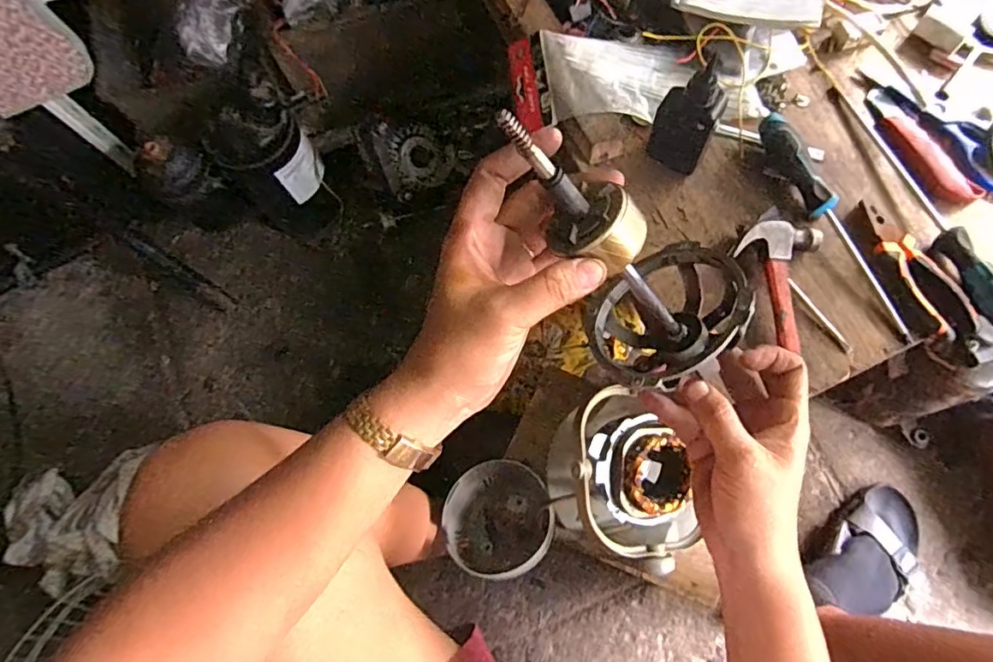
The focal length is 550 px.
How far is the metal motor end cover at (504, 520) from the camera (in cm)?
59.0
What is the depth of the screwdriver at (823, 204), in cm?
53.8
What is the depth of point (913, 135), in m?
0.571
